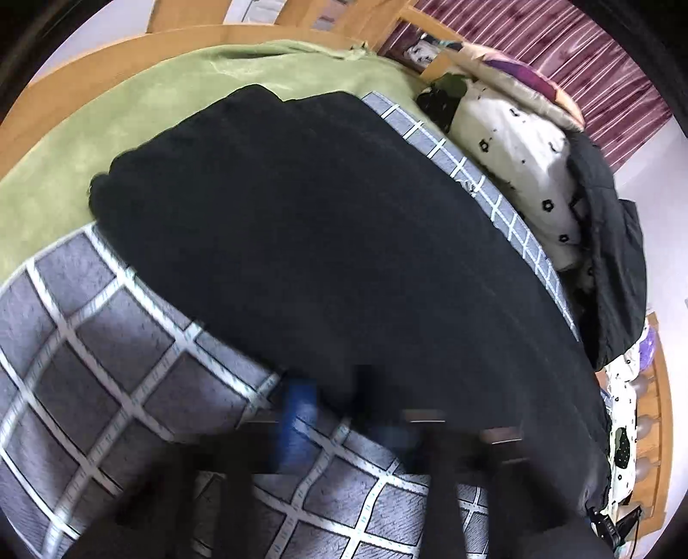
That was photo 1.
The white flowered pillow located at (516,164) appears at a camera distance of 0.354 meters.
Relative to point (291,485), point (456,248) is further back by 0.122 meters.
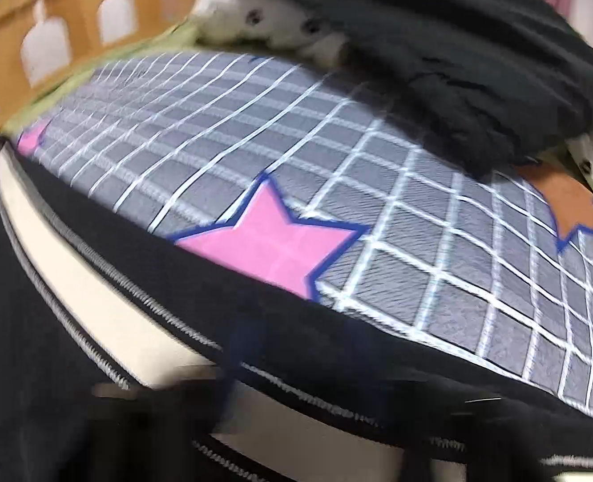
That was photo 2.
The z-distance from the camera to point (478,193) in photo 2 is 0.185 meters.
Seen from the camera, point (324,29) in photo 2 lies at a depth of 0.299 meters.
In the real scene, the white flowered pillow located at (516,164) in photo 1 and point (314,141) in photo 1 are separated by 0.410 meters, point to point.
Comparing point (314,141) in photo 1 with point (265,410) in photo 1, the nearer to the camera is point (265,410) in photo 1.
